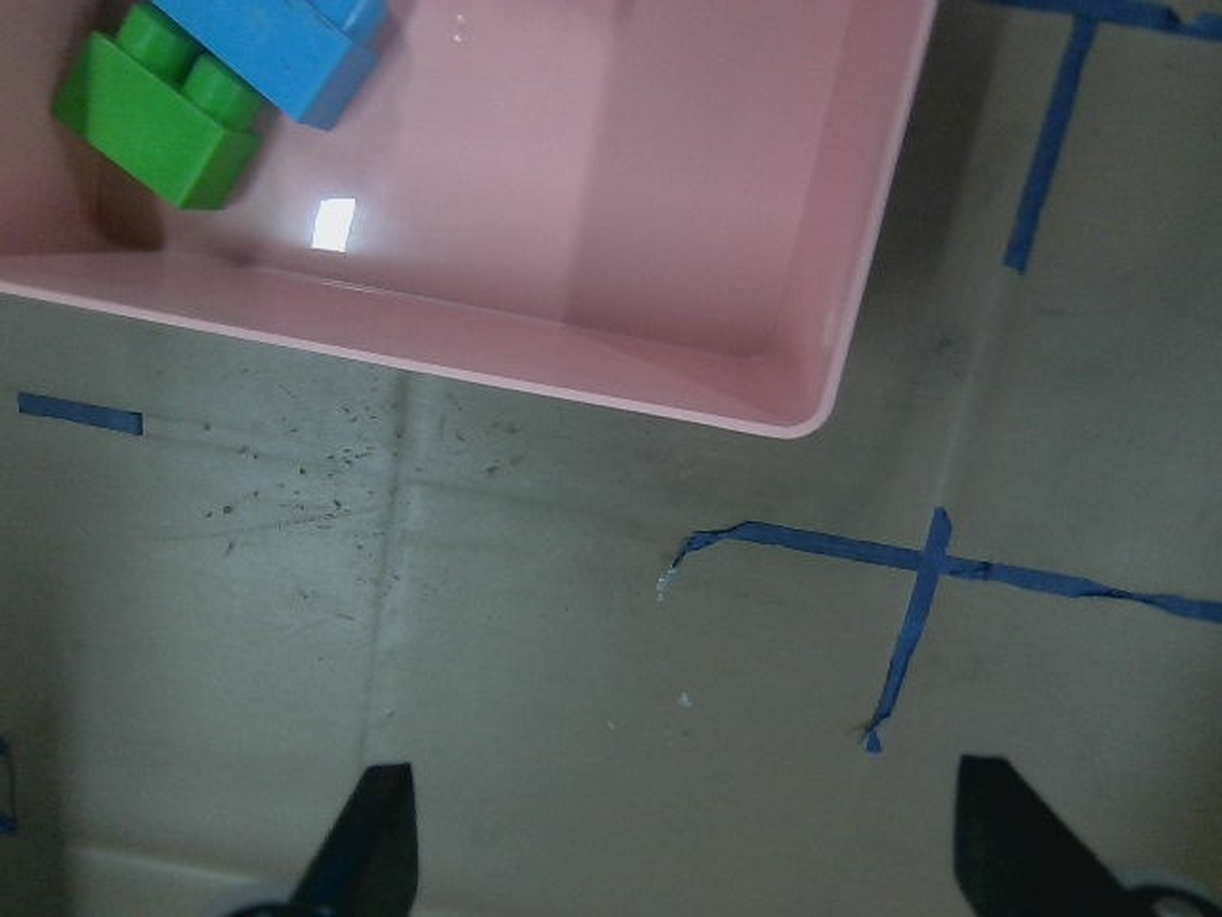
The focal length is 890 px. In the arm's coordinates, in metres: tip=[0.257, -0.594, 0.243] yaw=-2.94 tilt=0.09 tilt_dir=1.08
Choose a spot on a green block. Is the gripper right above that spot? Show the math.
Green block: pixel (155, 104)
Where the gripper would land: (674, 485)
Offset right in the picture ≈ -0.199 m
Offset up in the picture ≈ 0.163 m
Picture right, in the arm's axes = (cos(yaw), sin(yaw)) = (cos(-2.94), sin(-2.94)) = (-0.980, -0.200)
Picture up, in the arm's axes = (-sin(yaw), cos(yaw)) = (0.200, -0.980)
Move = offset right × picture right + offset up × picture up = -0.199 × (-0.980, -0.200) + 0.163 × (0.200, -0.980) = (0.228, -0.120) m
New position = tip + move = (0.257, -0.594) + (0.228, -0.120) = (0.485, -0.714) m
Length of the move = √(0.228² + (-0.120)²) = 0.258 m
Lined up (within 0.02 m)? 0.258 ≥ 0.02, so no
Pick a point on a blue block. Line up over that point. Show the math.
Blue block: pixel (302, 52)
Where the gripper would land: (674, 485)
Offset right in the picture ≈ -0.138 m
Offset up in the picture ≈ 0.178 m
Picture right, in the arm's axes = (cos(yaw), sin(yaw)) = (cos(-2.94), sin(-2.94)) = (-0.980, -0.200)
Picture up, in the arm's axes = (-sin(yaw), cos(yaw)) = (0.200, -0.980)
Move = offset right × picture right + offset up × picture up = -0.138 × (-0.980, -0.200) + 0.178 × (0.200, -0.980) = (0.171, -0.147) m
New position = tip + move = (0.257, -0.594) + (0.171, -0.147) = (0.428, -0.741) m
Length of the move = √(0.171² + (-0.147)²) = 0.225 m
Already lined up (within 0.02 m)? 0.225 ≥ 0.02, so no
